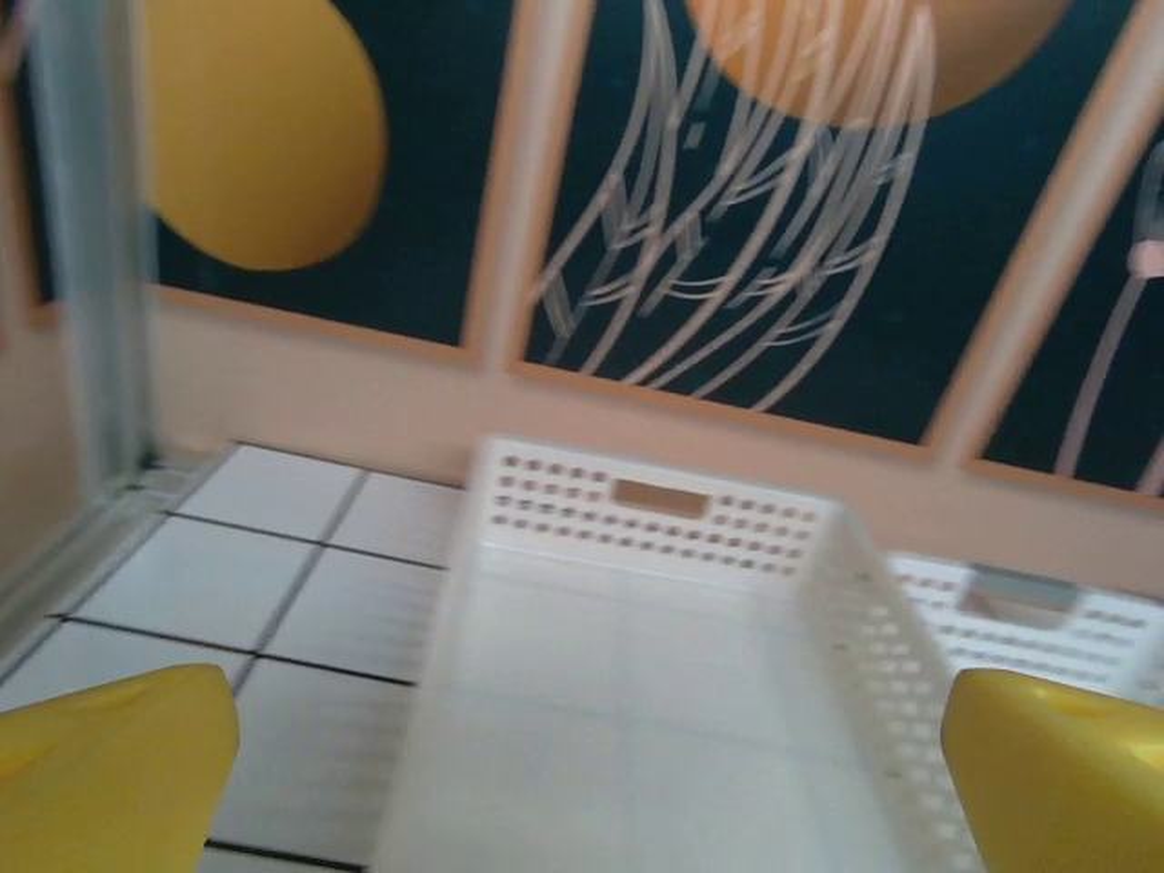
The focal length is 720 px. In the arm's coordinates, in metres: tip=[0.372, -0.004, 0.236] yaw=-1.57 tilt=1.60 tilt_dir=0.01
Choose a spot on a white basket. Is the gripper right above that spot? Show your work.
White basket: at (684, 673)
Where the gripper would land: below the picture
Offset right in the picture ~ 0.106 m
Offset up in the picture ~ 0.260 m
Picture right, in the arm's axes = (cos(yaw), sin(yaw)) = (cos(-1.57), sin(-1.57)) = (0.001, -1.000)
Picture up, in the arm's axes = (-sin(yaw), cos(yaw)) = (1.000, 0.001)
Move = offset right * picture right + offset up * picture up = 0.106 * (0.001, -1.000) + 0.260 * (1.000, 0.001) = (0.260, -0.106) m
Target = tip + move = (0.372, -0.004) + (0.260, -0.106) = (0.632, -0.110) m
Length of the move = sqrt(0.260**2 + (-0.106)**2) = 0.281 m
Lined up (within 0.02 m)? 0.281 >= 0.02, so no
